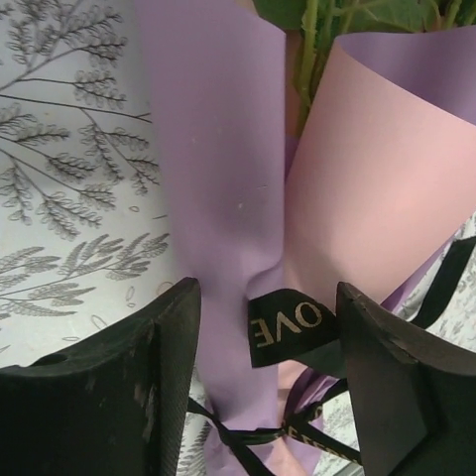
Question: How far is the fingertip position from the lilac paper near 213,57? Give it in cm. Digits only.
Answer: 8.2

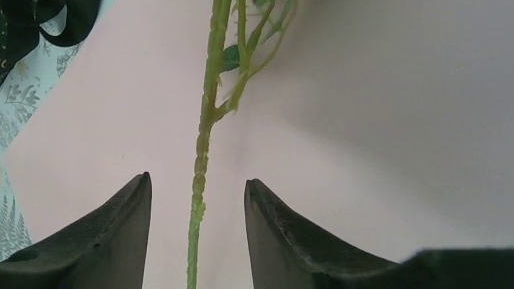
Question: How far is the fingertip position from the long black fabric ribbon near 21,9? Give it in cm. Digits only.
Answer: 25.3

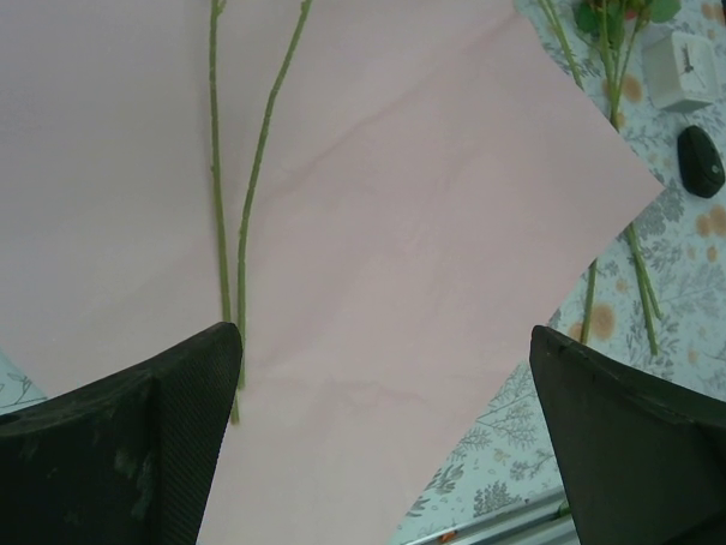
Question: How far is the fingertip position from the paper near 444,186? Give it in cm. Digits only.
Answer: 30.8

